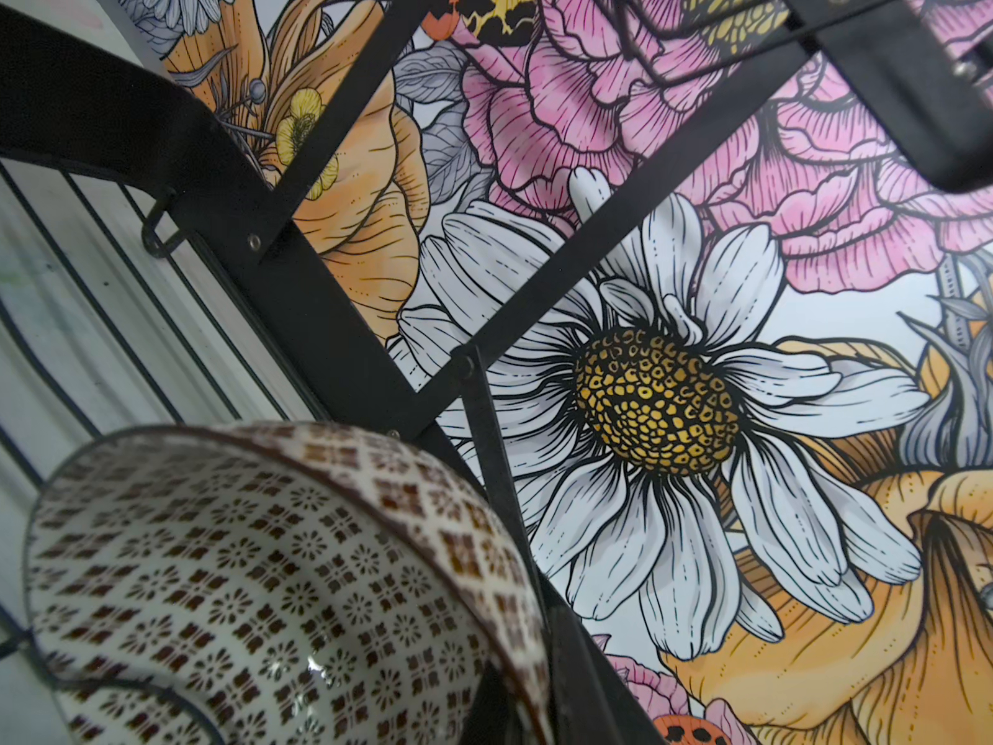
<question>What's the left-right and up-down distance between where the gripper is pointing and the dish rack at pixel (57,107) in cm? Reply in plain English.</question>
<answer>Needs 16.7 cm to the left and 10.7 cm up to point at the dish rack at pixel (57,107).</answer>
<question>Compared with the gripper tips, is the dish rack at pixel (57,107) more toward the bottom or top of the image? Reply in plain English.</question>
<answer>The dish rack at pixel (57,107) is nearer the top of the image than the gripper tips.</answer>
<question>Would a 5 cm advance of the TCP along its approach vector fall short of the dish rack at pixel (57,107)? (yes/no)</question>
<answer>yes</answer>
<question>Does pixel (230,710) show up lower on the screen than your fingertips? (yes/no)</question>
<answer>Yes.</answer>
